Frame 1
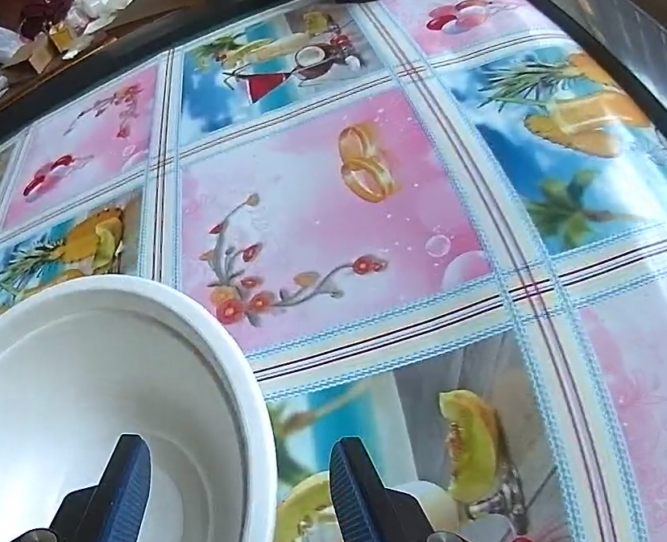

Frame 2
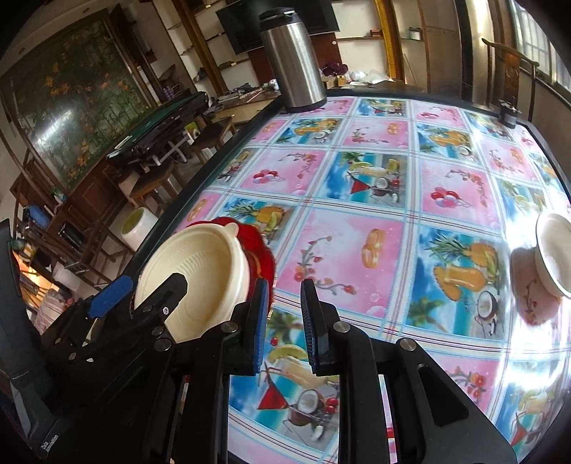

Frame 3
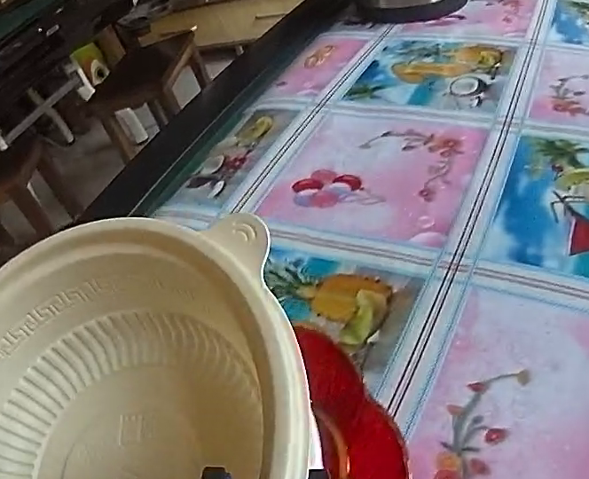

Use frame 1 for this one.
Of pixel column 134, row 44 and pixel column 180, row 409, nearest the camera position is pixel column 180, row 409.
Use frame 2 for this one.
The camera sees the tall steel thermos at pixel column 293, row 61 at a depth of 426 millimeters.
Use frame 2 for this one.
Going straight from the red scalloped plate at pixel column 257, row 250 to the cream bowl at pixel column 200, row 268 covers 70 millimeters.
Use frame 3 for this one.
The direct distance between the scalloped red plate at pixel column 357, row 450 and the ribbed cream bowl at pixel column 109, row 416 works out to 88 millimeters.
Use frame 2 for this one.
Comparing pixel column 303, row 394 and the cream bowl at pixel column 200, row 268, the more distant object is the cream bowl at pixel column 200, row 268.
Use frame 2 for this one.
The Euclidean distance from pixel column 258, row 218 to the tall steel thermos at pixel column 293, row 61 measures 427 millimeters.
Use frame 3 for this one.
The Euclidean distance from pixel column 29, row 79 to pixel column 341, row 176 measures 1558 millimeters.
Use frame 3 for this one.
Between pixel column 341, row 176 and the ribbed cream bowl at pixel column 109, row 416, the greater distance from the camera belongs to pixel column 341, row 176.
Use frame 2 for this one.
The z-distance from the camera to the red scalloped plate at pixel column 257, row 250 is 227 millimeters.
